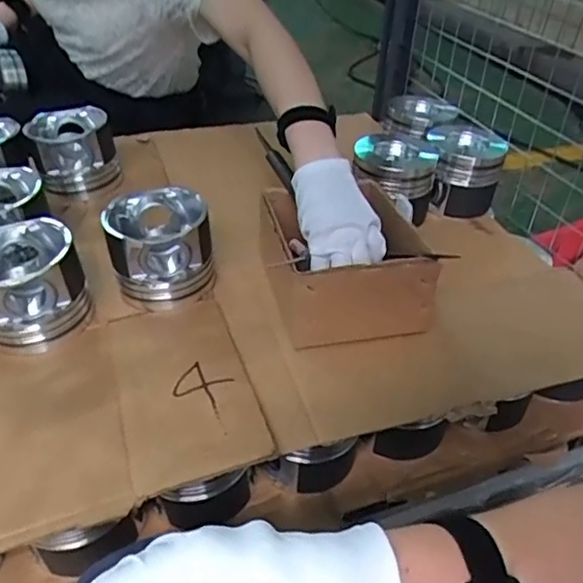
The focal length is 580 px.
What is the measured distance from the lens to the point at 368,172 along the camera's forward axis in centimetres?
74.3

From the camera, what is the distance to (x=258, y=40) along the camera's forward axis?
69.4 centimetres

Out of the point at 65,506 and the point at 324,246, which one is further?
the point at 324,246

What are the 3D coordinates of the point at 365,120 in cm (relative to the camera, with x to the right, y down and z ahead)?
(14.1, -32.3, 109.3)

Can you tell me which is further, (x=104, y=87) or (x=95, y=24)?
(x=104, y=87)

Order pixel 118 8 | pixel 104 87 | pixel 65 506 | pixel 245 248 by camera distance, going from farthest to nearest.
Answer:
pixel 104 87, pixel 118 8, pixel 245 248, pixel 65 506

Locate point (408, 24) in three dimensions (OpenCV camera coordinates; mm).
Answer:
(184, -420, 909)

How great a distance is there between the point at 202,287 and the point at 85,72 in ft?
1.913

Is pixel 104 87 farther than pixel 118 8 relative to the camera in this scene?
Yes

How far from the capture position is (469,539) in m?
0.298

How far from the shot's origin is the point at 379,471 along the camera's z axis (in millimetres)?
615

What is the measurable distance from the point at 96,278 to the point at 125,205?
4.06 inches

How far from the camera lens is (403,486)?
60.7 centimetres

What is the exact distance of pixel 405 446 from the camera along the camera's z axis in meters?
0.636

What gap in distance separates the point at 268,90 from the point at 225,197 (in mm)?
156

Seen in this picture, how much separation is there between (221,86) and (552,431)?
2.816ft

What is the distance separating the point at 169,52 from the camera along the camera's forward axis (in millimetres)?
964

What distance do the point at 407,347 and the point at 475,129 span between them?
38.6 cm

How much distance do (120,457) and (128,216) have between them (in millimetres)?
272

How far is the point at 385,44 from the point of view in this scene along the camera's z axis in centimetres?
98.9

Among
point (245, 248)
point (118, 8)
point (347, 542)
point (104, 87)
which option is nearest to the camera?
point (347, 542)

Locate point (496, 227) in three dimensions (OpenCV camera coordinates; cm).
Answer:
(29.4, -9.1, 82.9)

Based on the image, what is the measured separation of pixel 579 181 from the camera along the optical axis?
182.7cm
